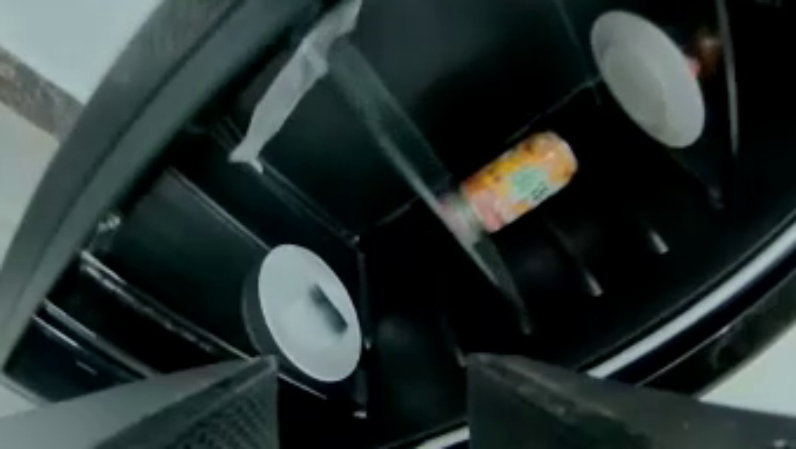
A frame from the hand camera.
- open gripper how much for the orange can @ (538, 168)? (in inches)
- 2.4 inches
